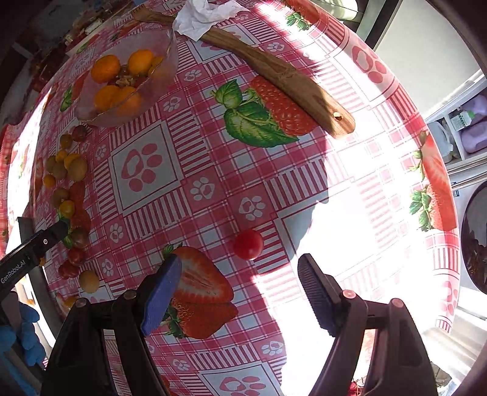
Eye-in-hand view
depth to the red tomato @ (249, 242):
12.3 cm
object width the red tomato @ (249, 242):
2.0 cm
